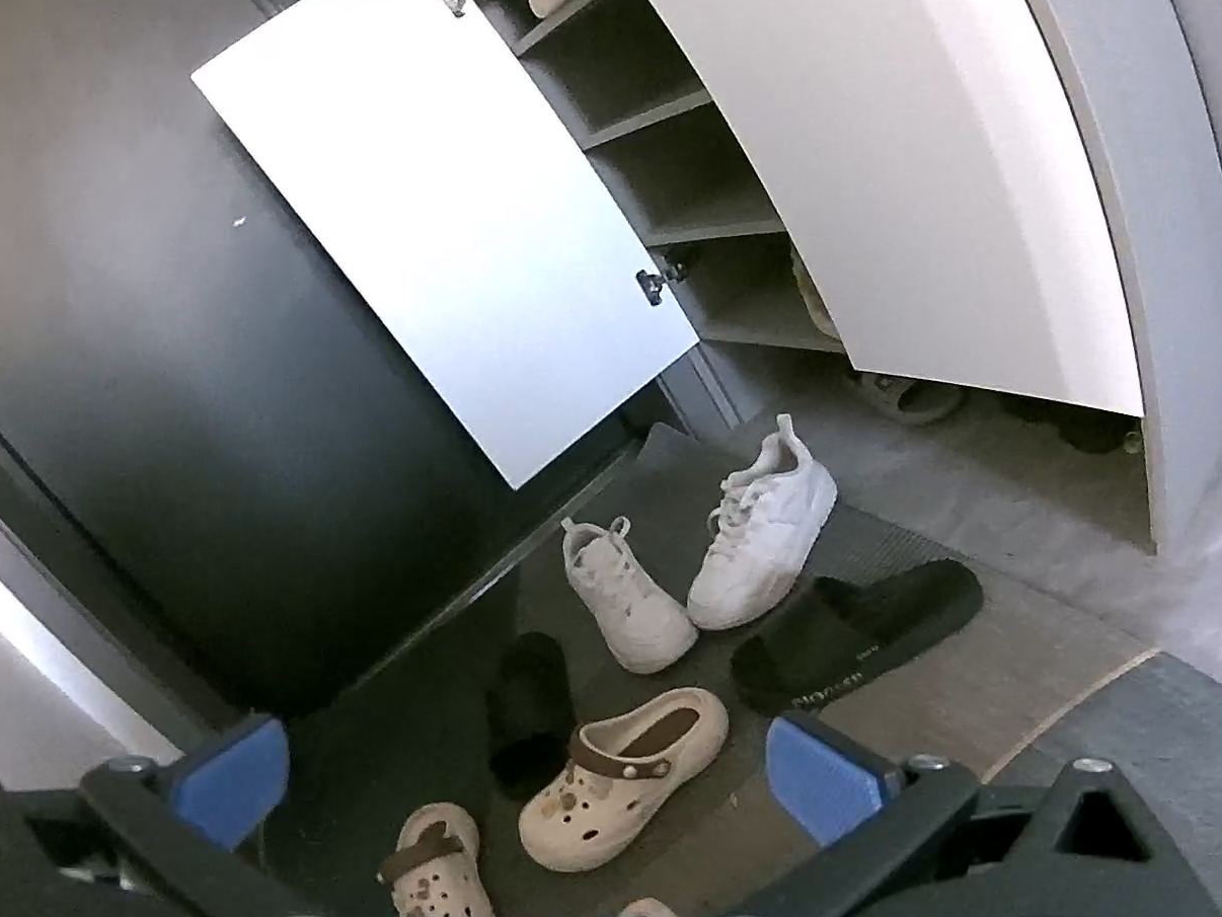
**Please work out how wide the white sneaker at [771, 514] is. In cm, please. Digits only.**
12.7

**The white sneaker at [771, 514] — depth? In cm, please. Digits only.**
87.4

